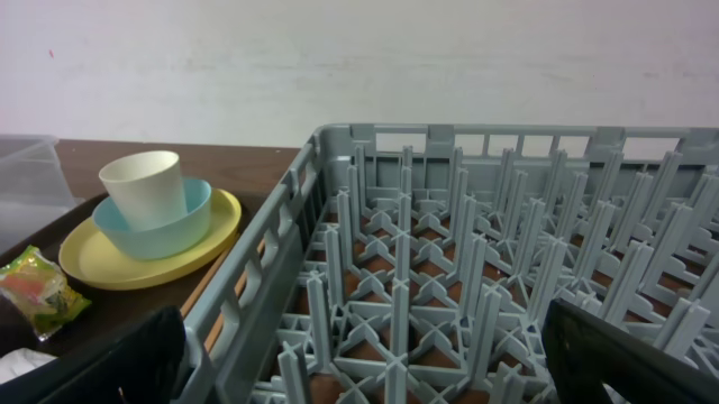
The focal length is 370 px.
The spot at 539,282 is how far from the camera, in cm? I'd say 27 cm.
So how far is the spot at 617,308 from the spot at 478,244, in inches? Best guess: 5 in.
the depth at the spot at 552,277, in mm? About 265 mm from the camera.
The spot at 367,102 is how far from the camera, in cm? I'd estimate 59 cm.
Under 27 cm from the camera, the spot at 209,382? Yes
